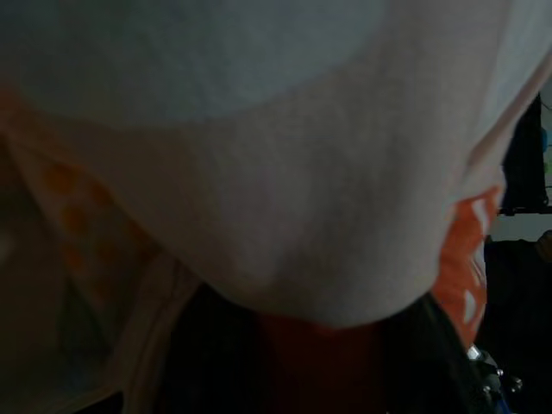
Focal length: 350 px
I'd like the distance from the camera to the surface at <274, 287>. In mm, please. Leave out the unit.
61

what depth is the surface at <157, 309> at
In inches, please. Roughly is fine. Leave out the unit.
3

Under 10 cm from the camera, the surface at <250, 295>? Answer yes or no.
yes

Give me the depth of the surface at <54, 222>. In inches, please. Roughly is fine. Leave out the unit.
4

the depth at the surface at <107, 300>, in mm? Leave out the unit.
96

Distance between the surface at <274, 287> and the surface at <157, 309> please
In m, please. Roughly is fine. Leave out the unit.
0.03

